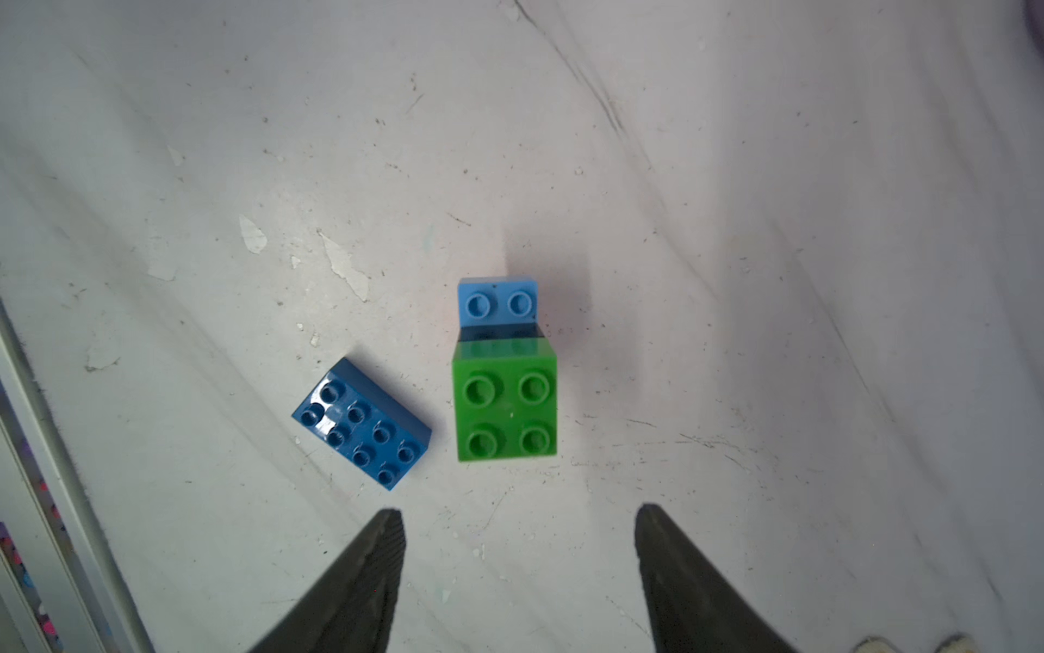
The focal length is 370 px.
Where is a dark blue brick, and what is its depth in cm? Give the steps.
Pixel: (346, 411)
Edge pixels: (317, 385), (412, 464)
Span in pixels = √((412 − 317)² + (464 − 385)²) = 124 px
Actual span ≈ 6.1 cm
Distance = focal length × actual span ÷ span in pixels = 370 × 6.1 ÷ 124 = 18.2 cm
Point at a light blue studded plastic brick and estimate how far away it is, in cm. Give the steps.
Pixel: (495, 300)
Edge pixels: (458, 302), (537, 299)
Span in pixels = √((537 − 458)² + (302 − 299)²) = 79 px
Actual span ≈ 3.1 cm
Distance = focal length × actual span ÷ span in pixels = 370 × 3.1 ÷ 79 = 14.5 cm
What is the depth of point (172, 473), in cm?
20.7
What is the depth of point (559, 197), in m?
0.194
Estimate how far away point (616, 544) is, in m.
0.243
